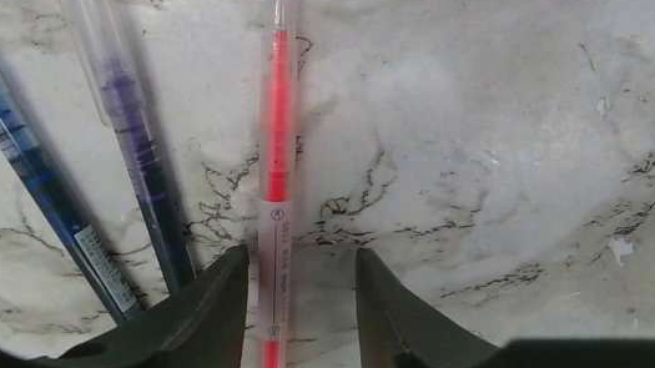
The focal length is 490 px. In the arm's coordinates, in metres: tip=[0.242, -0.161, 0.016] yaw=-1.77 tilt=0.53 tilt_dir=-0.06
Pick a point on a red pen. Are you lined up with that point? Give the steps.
Red pen: pixel (277, 102)
Where the gripper would land: (304, 252)
Offset right in the image ≈ -0.007 m
Offset up in the image ≈ 0.048 m
Image right, in the arm's axes = (cos(yaw), sin(yaw)) = (cos(-1.77), sin(-1.77)) = (-0.198, -0.980)
Image up, in the arm's axes = (-sin(yaw), cos(yaw)) = (0.980, -0.198)
Move = offset right × image right + offset up × image up = -0.007 × (-0.198, -0.980) + 0.048 × (0.980, -0.198) = (0.048, -0.003) m
Goal = tip + move = (0.242, -0.161) + (0.048, -0.003) = (0.290, -0.164) m
Length of the move = √(0.048² + (-0.003)²) = 0.048 m
Lined up (within 0.02 m)? 0.048 ≥ 0.02, so no
